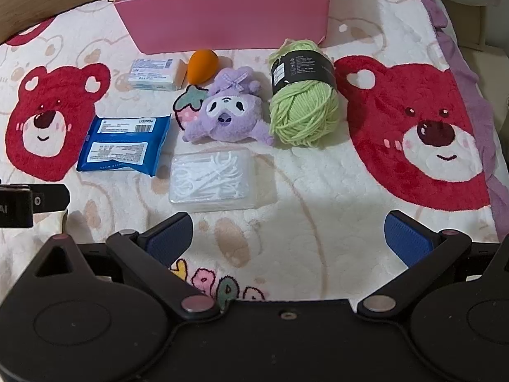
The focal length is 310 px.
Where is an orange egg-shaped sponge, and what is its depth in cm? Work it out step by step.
Position in the image: (204, 63)
Edge pixels: (187, 67), (218, 67)
Size in pixels = 218 - 187 = 31 px
Actual size ≈ 4.1 cm
Distance = focal length * actual size / size in pixels = 310 * 4.1 / 31 = 41.0 cm
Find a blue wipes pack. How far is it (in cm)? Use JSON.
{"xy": [115, 143], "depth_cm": 34.3}
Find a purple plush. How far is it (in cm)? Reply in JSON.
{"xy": [229, 117], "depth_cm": 33.8}
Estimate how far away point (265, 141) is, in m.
0.337
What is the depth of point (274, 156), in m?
0.346
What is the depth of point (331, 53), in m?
0.412
